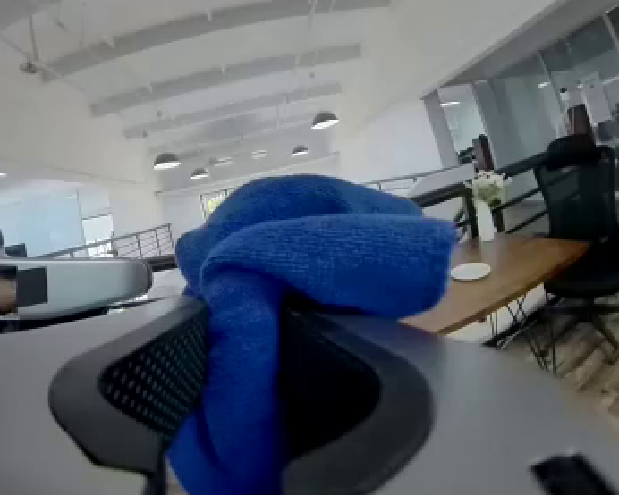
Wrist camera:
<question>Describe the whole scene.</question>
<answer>A dark gripper holds a bunched blue cloth in the middle of a bright, open office-like room. To the right is a wooden table with a white vase of flowers and a small white plate, with a black office chair beside it. The white ceiling has beams and hanging dome lamps, and there are railings in the background.</answer>
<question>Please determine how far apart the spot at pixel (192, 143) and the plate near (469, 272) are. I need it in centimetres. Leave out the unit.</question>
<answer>616</answer>
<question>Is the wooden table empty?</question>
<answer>No, there are things on it.</answer>
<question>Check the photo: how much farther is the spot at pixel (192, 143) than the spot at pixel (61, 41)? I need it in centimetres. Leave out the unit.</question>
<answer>378</answer>
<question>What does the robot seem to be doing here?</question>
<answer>It seems to be holding up a blue cloth with its gripper, perhaps to move or fold it.</answer>
